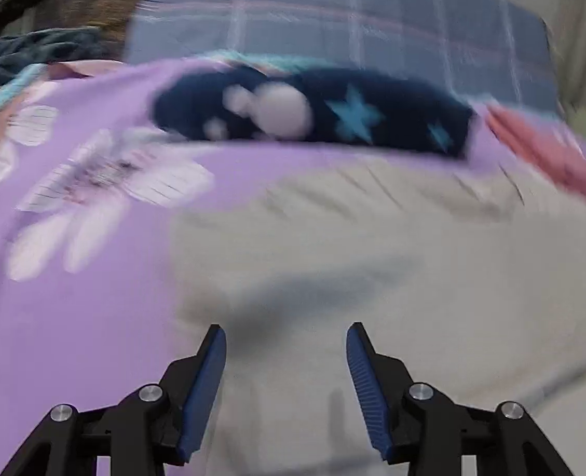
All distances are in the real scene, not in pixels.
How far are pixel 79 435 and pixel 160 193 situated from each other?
20.1cm

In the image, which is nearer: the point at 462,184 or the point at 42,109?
the point at 462,184

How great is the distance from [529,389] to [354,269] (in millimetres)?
132

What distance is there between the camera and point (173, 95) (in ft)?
1.04

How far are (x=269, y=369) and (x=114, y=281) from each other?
112 mm

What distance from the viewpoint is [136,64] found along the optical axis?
1.915ft

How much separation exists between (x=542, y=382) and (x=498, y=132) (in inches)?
18.77

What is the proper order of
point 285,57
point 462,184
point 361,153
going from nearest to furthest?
point 462,184 < point 361,153 < point 285,57

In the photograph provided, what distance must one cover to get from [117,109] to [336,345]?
0.41m

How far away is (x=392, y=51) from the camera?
0.73 m

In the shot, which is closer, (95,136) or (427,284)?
(427,284)

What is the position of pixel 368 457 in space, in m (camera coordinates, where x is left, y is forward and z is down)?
(-0.032, 0.107, 0.090)

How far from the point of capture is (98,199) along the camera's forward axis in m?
0.24

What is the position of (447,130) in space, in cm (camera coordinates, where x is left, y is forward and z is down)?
(-16.0, 29.1, -11.3)

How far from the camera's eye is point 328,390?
0.421 ft

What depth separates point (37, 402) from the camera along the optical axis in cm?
11.4

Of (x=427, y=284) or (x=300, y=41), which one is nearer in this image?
(x=427, y=284)

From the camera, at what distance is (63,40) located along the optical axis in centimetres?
55.7

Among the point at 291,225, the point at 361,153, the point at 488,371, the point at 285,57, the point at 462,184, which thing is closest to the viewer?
the point at 488,371

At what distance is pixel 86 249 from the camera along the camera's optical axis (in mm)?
195

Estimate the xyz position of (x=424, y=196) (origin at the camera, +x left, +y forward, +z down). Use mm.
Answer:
(-102, 233, -33)

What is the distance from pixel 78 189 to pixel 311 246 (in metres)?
0.24

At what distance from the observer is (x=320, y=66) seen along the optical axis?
0.32 meters
